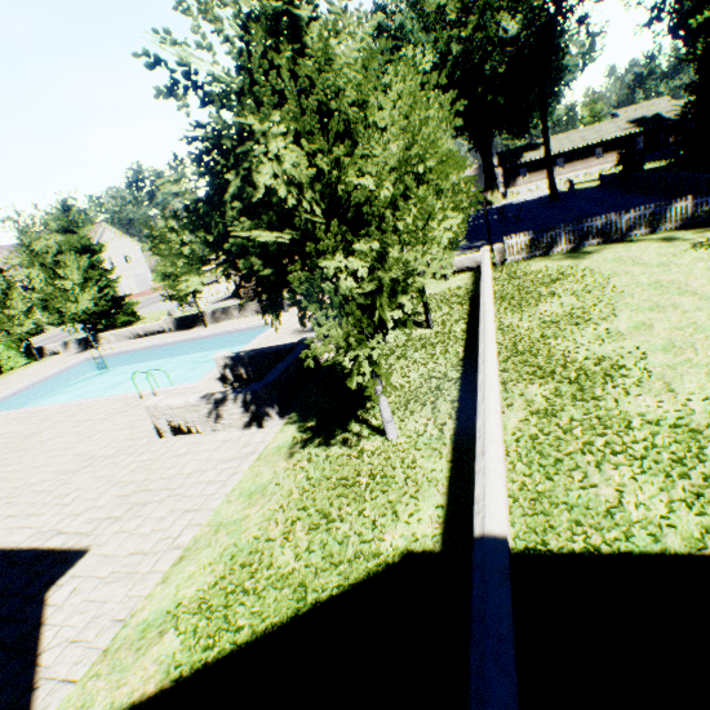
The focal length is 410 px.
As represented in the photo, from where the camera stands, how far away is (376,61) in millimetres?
6270

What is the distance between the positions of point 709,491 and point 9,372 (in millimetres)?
37025

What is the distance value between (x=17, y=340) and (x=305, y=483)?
3093 cm

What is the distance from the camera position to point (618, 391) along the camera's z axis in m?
7.50

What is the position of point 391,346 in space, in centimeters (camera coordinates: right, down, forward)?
(119, -27, 1319)

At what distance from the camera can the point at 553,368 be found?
895 centimetres

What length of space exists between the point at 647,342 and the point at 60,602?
12038mm

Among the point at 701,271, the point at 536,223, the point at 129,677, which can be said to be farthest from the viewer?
the point at 536,223

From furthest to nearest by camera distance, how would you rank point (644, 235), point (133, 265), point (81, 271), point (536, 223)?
1. point (133, 265)
2. point (536, 223)
3. point (81, 271)
4. point (644, 235)

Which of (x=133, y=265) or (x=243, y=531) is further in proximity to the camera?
(x=133, y=265)

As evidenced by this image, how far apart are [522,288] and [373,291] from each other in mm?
10762

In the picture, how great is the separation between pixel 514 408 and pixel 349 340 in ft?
12.7

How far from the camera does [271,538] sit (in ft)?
21.5

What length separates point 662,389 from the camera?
23.8ft

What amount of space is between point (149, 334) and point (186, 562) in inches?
957

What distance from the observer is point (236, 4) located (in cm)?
508

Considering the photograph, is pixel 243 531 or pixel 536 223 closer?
pixel 243 531

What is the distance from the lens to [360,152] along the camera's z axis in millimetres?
5170

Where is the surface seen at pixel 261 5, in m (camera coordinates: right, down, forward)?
(-1.16, -4.34, 5.11)

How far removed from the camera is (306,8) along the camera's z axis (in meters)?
5.19

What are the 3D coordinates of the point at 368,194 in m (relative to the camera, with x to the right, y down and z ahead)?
(0.20, -2.32, 5.92)

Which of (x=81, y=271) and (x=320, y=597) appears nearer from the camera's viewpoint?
(x=320, y=597)

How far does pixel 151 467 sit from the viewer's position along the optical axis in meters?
10.0
